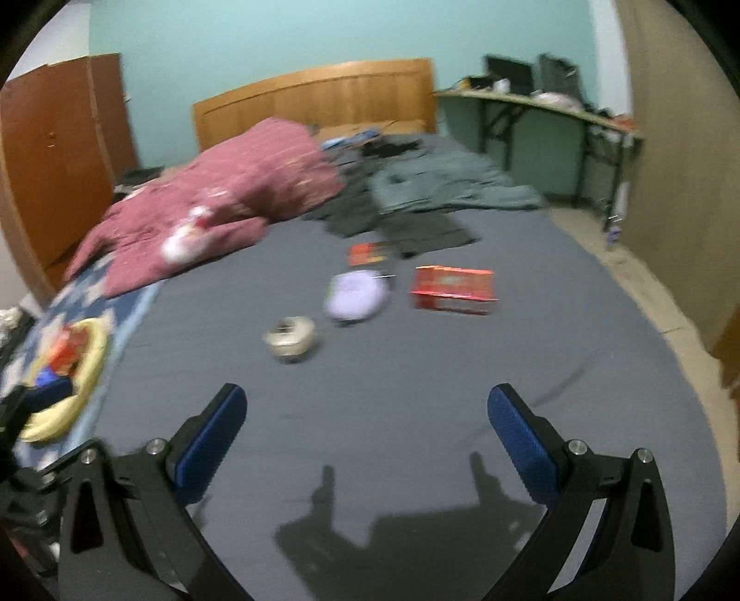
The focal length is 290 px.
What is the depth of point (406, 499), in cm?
16.7
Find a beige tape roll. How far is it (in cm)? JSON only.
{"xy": [292, 342], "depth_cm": 26.9}
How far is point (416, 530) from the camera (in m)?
0.148
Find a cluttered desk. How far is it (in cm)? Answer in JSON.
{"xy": [546, 107], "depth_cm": 81.2}
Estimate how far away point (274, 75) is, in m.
1.151
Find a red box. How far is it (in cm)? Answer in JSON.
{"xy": [453, 289], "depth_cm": 29.6}
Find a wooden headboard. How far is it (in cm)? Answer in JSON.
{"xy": [319, 102], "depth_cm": 126.4}
